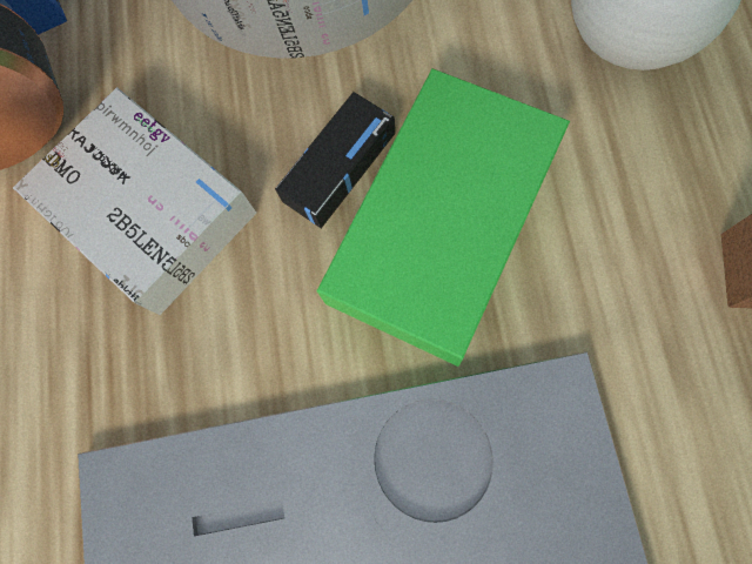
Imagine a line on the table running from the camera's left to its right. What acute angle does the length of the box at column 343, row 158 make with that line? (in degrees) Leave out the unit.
54
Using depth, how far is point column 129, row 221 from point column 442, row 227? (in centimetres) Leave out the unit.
12.8
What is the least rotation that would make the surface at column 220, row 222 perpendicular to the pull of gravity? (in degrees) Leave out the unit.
89
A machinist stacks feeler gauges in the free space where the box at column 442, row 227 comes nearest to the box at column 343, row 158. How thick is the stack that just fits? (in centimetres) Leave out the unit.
0.7
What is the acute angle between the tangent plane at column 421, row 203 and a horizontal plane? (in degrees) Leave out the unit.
0
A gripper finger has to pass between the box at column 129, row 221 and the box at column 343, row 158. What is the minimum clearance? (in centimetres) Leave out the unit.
1.2
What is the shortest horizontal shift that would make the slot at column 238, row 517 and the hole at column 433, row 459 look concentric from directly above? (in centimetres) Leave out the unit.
7.9
